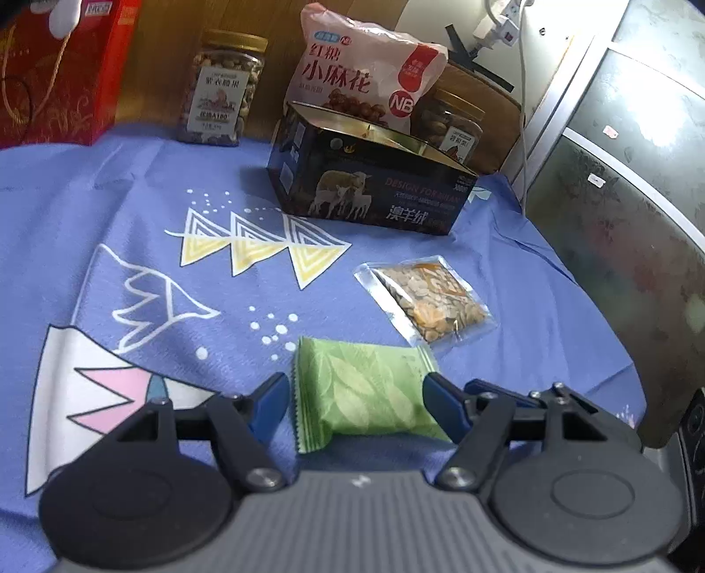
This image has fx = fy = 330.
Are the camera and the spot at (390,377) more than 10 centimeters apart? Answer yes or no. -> yes
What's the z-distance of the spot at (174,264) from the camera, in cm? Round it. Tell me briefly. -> Roughly 19 centimeters from the viewpoint.
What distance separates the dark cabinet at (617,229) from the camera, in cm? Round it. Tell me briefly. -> About 50 centimeters.
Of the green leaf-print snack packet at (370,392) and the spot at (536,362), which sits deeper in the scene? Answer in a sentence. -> That's the spot at (536,362).
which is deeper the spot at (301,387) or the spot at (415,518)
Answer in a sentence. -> My answer is the spot at (301,387).
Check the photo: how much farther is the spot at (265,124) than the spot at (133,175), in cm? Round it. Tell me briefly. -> 21 centimeters, approximately.
